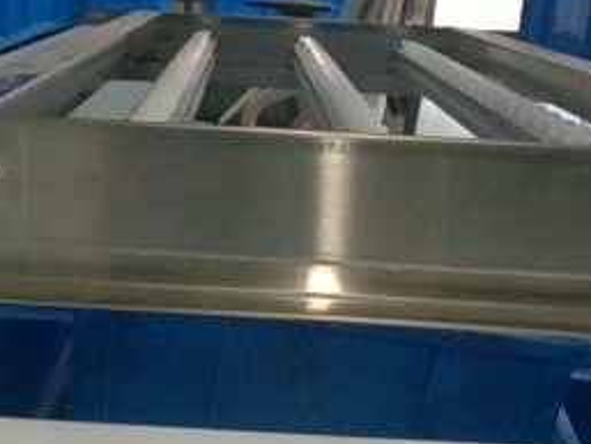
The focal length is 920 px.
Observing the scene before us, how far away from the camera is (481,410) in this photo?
36.44 inches

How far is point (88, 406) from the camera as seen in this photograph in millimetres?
889

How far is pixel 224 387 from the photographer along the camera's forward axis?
34.42 inches

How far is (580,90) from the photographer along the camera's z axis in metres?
0.843

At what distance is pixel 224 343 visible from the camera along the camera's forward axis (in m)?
0.878

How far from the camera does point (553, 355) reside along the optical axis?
912 mm

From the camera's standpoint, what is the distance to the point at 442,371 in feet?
2.986
